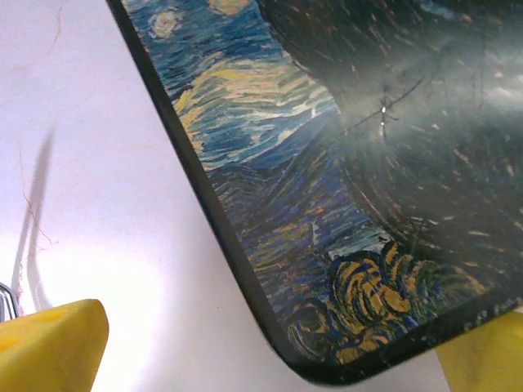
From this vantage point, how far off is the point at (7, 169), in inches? 8.8 in
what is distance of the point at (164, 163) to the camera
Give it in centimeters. 18.6 cm
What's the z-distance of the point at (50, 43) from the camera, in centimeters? 23.9 cm
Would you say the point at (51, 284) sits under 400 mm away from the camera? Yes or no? Yes
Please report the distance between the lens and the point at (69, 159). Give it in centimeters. 20.8 cm
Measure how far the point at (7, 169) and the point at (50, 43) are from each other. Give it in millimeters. 99 mm
